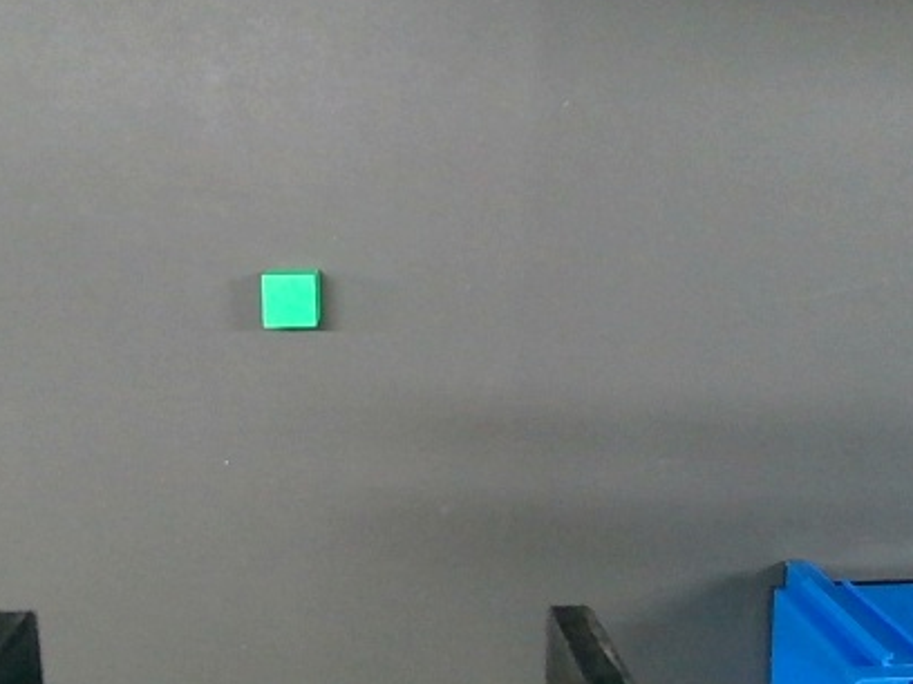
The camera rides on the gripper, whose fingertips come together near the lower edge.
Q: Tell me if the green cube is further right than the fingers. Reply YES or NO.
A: NO
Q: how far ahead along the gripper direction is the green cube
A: 16.1 inches
